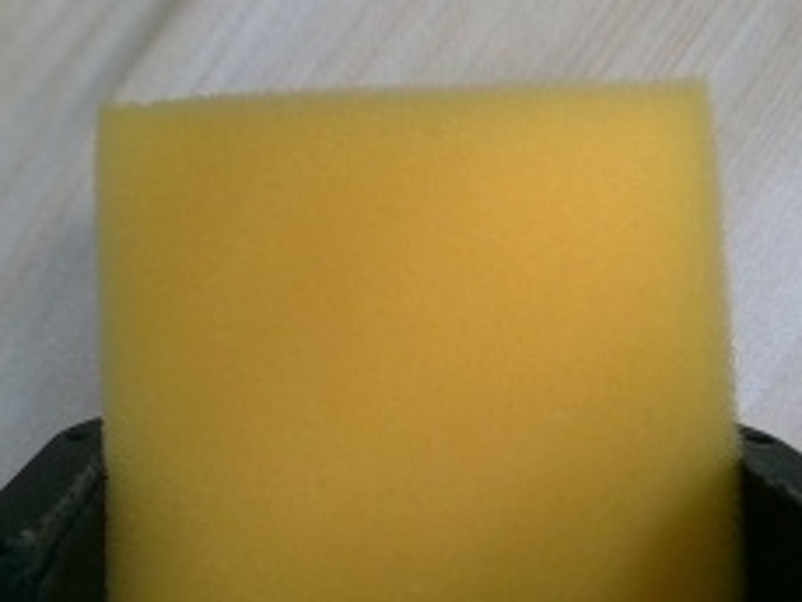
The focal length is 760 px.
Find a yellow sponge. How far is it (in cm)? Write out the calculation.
Position in the image: (418, 390)
Edges: (109, 474), (733, 455)
Span in the image = √((733 - 109)² + (474 - 455)²) = 624 px
Physical span ≈ 6.8 cm
Distance = focal length · physical span / span in the image = 760 · 6.8 / 624 = 8.3 cm
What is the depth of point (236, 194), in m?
0.08
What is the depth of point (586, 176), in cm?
8.0
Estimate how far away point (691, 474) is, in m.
0.08
